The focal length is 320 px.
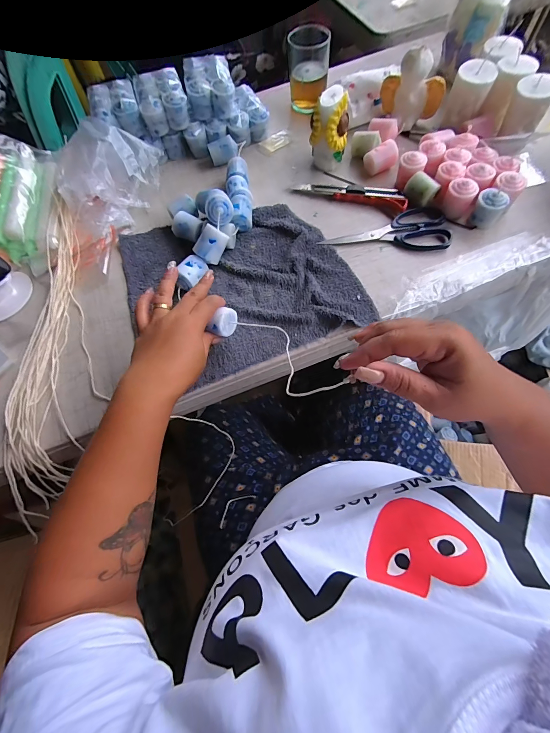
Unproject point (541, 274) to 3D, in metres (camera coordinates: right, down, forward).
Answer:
(0.378, -0.131, 0.448)

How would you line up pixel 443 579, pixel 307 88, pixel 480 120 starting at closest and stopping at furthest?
pixel 443 579, pixel 480 120, pixel 307 88

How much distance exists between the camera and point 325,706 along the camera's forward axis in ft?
0.41

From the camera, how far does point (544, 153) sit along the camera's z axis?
20.13 inches

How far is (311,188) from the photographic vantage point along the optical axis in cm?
52.0

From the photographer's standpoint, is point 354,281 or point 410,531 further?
point 354,281

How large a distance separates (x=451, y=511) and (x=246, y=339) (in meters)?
0.28

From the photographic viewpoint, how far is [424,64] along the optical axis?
484mm

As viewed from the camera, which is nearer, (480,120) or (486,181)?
(486,181)

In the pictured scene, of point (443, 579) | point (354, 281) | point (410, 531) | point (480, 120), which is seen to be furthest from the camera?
point (480, 120)

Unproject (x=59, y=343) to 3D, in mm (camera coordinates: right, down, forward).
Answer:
(-297, -32, 435)

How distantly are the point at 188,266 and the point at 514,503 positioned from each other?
41.7cm

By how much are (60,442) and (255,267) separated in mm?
335

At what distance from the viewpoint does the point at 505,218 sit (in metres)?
0.47

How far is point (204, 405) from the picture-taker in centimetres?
42.4

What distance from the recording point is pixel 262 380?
42.2cm

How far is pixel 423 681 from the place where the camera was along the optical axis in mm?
123

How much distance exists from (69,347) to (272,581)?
1.295 ft

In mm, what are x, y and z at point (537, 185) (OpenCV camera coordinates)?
(400, -276, 481)

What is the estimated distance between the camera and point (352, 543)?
0.22m

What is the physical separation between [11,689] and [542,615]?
31.3 cm

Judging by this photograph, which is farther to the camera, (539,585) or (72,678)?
(72,678)

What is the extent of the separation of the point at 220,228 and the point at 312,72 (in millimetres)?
378
